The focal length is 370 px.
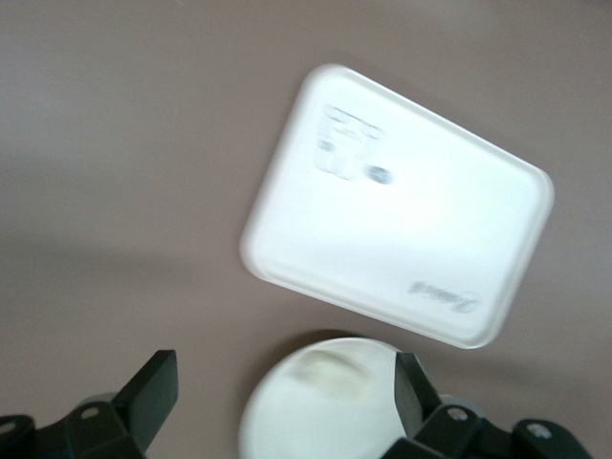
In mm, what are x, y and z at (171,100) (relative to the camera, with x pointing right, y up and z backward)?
(-124, 120, -333)

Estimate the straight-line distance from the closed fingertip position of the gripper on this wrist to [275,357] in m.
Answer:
0.228

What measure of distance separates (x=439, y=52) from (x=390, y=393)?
0.371 metres

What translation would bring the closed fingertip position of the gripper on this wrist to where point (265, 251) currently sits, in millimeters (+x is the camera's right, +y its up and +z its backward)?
(-32, 45, -198)

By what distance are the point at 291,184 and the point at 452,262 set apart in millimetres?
203

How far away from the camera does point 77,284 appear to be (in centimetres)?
33.2

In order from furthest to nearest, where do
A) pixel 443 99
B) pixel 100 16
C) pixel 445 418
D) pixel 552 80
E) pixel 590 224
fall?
pixel 590 224
pixel 552 80
pixel 443 99
pixel 100 16
pixel 445 418

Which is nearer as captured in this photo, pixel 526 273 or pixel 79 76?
pixel 79 76

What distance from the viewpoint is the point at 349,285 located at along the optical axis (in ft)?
1.275

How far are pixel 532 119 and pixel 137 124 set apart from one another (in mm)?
418

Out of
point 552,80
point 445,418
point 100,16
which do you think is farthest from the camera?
point 552,80

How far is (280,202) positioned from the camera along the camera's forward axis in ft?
1.183

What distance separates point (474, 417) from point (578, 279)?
45.7cm

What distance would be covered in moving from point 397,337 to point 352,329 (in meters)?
0.055

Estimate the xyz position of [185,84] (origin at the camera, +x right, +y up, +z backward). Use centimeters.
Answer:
(-11.1, 13.5, -33.4)

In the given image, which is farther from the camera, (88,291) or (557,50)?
(557,50)

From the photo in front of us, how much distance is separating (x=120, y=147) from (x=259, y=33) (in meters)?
0.164

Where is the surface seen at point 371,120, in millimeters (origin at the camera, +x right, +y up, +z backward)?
(63, 113, -372)

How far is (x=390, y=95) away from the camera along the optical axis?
374 mm

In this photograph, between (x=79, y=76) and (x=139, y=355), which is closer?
(x=79, y=76)

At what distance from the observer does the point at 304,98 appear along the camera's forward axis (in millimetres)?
356

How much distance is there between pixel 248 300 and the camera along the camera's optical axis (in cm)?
36.8

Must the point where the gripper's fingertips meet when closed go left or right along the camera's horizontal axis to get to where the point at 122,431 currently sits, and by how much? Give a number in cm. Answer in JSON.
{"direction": "left", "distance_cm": 3.9}

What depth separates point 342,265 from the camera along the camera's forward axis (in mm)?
384

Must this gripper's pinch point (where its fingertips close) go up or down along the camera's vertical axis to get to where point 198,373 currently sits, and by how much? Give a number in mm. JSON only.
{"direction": "down", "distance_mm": 76}

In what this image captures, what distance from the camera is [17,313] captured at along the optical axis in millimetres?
323

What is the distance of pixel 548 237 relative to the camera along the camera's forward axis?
441mm
